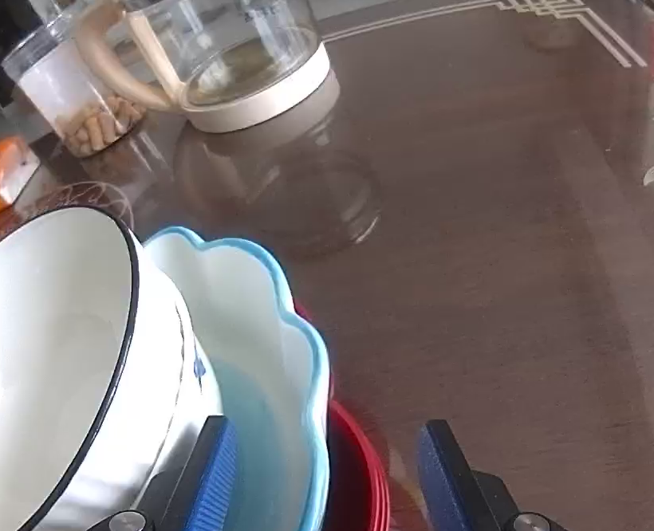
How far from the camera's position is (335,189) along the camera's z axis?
0.314m

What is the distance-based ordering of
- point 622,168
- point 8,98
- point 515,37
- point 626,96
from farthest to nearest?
point 8,98 > point 515,37 > point 626,96 > point 622,168

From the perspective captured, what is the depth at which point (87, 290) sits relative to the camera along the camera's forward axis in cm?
14.2

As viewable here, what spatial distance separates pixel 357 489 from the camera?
13.6 centimetres

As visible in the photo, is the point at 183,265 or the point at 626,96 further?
the point at 626,96

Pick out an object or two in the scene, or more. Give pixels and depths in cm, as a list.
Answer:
- blue dish [277,414]: 12.2 cm
- white bowl [30,382]: 14.4 cm

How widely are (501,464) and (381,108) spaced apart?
27.2 centimetres

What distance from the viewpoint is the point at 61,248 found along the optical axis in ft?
0.471

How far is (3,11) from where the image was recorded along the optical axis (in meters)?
2.472

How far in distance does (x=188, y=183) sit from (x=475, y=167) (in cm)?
22.3

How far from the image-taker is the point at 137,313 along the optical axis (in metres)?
0.100

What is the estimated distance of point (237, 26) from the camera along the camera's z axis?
1.176 feet

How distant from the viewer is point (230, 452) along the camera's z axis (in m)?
0.107

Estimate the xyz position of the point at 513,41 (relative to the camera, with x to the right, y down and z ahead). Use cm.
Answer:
(16.0, -19.6, 37.3)

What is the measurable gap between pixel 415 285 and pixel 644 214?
0.132 meters

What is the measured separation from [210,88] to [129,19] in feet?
0.324

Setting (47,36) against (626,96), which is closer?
(626,96)

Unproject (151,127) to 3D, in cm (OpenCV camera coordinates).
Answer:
(-18.4, -14.8, 48.5)
